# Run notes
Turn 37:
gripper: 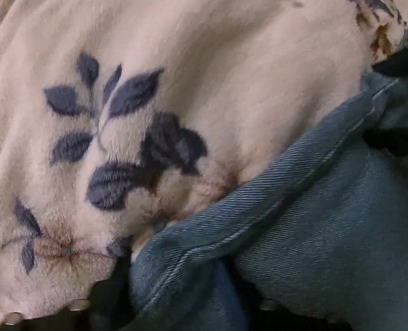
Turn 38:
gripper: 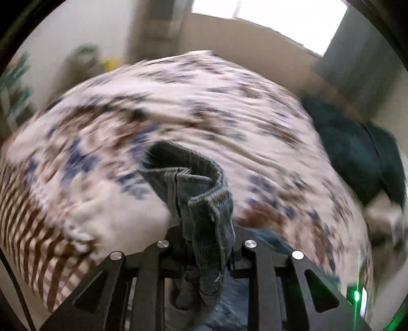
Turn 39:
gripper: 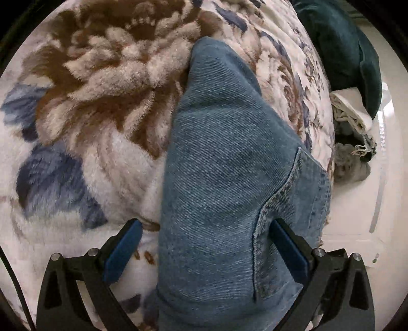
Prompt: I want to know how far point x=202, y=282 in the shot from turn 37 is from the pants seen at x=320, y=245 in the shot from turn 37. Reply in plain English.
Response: roughly 6.2 cm

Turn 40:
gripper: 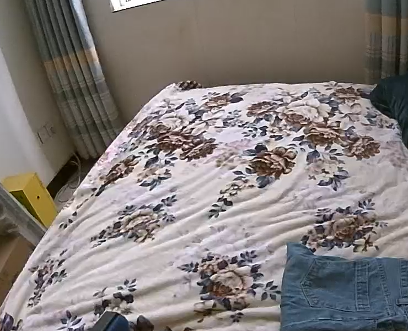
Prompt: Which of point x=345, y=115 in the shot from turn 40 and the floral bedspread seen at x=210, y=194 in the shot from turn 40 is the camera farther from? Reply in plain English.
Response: I'd go with point x=345, y=115 in the shot from turn 40.

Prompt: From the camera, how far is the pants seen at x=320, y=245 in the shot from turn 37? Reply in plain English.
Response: Around 10.0 cm.

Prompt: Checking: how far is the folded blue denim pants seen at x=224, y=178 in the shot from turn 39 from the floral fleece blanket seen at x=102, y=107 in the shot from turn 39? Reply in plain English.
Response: roughly 7.6 cm

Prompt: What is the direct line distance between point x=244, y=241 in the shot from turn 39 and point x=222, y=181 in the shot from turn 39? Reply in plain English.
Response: Somewhere around 3.7 cm.

